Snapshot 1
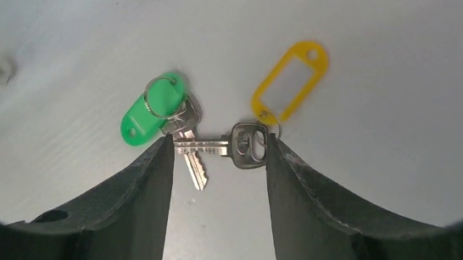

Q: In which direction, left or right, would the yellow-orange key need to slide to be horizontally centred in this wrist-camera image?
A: Left
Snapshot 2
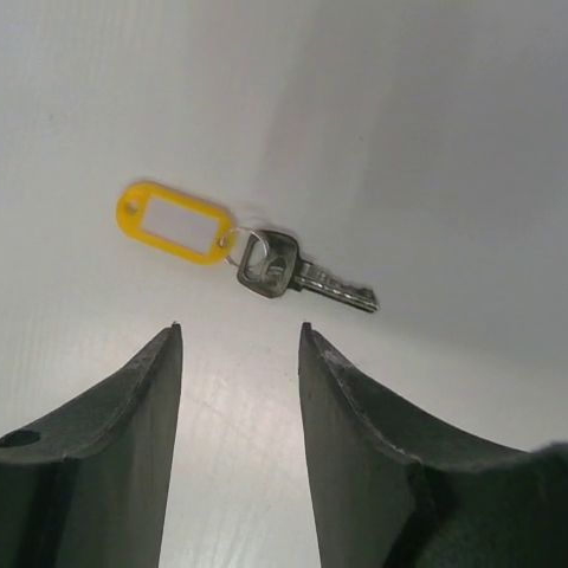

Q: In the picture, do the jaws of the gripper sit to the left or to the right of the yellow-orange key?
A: Right
